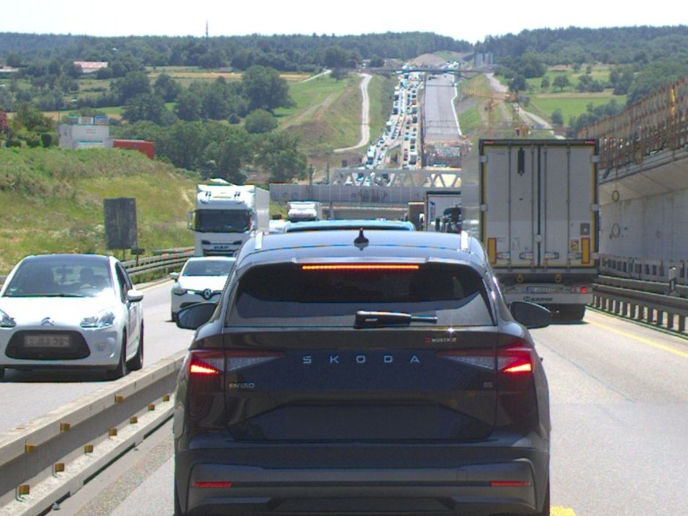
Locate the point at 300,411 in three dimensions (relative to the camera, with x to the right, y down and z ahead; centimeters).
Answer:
(-19, 68, 1097)

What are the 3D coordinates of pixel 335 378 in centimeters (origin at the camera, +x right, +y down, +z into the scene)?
(-4, 53, 1101)

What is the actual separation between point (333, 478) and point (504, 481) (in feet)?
2.49

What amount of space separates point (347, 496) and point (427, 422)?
484mm

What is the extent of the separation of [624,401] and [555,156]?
2863 cm

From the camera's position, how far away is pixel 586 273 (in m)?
53.2

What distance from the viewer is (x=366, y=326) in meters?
11.0

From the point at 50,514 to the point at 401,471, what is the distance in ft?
10.3

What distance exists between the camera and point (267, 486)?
11.0 metres

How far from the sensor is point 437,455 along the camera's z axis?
1096 cm

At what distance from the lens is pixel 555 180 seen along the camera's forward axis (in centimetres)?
5319

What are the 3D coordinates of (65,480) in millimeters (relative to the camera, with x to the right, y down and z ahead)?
(-1661, 1320, 14760)

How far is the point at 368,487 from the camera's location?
10.9 meters

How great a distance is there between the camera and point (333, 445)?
10991 millimetres

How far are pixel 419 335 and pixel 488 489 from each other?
2.45 feet

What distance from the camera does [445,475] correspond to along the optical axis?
10.9m

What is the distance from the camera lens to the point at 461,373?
10984 millimetres

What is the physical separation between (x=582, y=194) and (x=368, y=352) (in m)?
42.5
